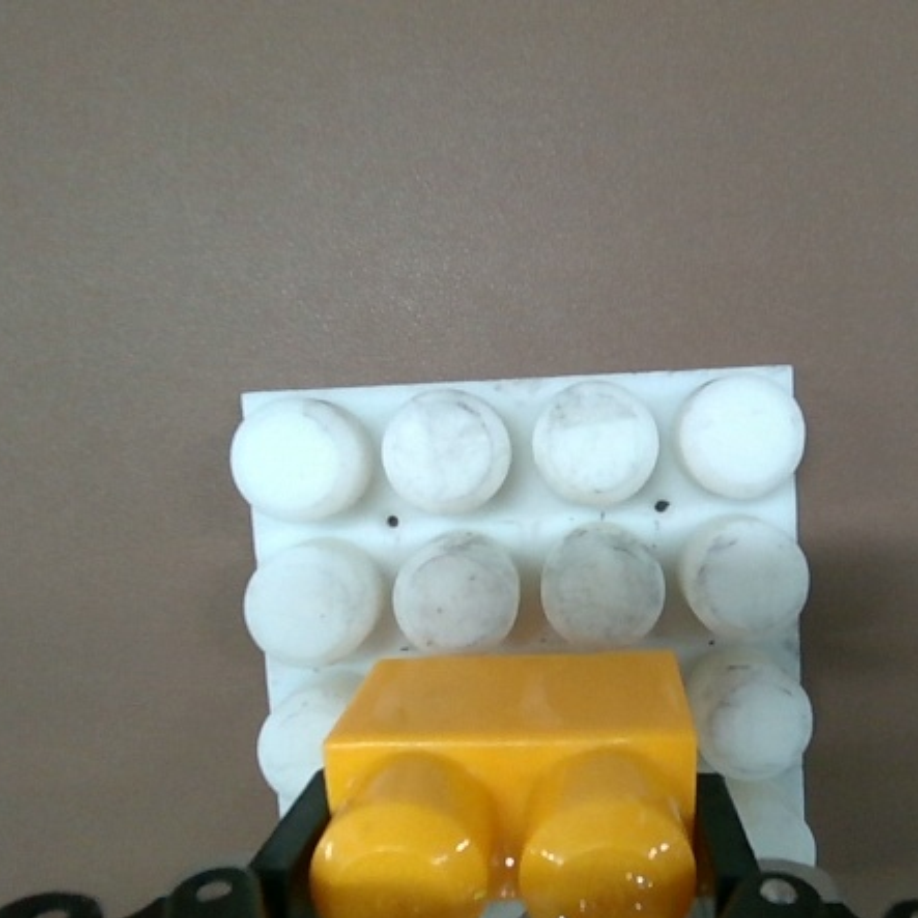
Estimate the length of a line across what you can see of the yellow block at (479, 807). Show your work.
Real size ≈ 5.8 cm
Opposite edges: (335, 810), (693, 803)
Size in pixels = sqrt((693 - 335)^2 + (810 - 803)^2) = 358 px
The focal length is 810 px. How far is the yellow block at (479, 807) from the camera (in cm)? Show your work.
Distance = focal length * real size / size in pixels = 810 * 5.8 / 358 = 13.1 cm
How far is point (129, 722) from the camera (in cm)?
19.6
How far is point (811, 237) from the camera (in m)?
0.189
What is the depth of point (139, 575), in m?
0.193
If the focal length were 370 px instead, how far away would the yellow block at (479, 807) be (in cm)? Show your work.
Distance = focal length * real size / size in pixels = 370 * 5.8 / 358 = 6.0 cm
